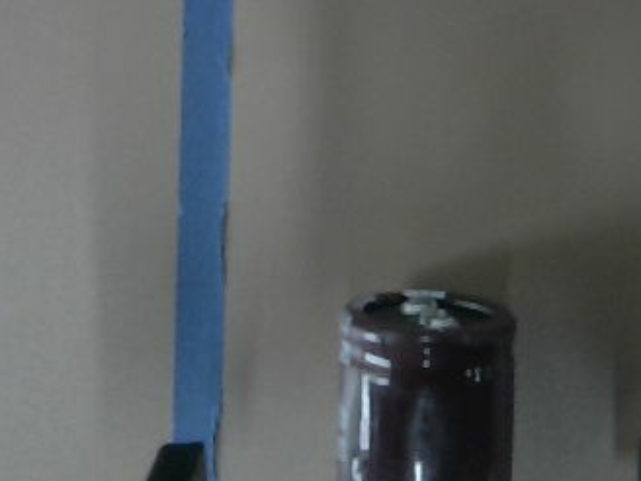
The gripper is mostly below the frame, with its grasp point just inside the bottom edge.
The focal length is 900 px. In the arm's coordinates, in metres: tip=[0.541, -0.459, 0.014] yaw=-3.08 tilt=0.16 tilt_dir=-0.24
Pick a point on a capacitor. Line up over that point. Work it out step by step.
Capacitor: pixel (427, 354)
Spot straight below the gripper: (417, 478)
Offset right in the picture ≈ 0.003 m
Offset up in the picture ≈ 0.026 m
Picture right, in the arm's axes = (cos(yaw), sin(yaw)) = (cos(-3.08), sin(-3.08)) = (-0.998, -0.062)
Picture up, in the arm's axes = (-sin(yaw), cos(yaw)) = (0.062, -0.998)
Move = offset right × picture right + offset up × picture up = 0.003 × (-0.998, -0.062) + 0.026 × (0.062, -0.998) = (-0.001, -0.026) m
Target = tip + move = (0.541, -0.459) + (-0.001, -0.026) = (0.540, -0.485) m
Distance to move = √((-0.001)² + (-0.026)²) = 0.026 m
Already lined up (within 0.02 m)? 0.026 ≥ 0.02, so no
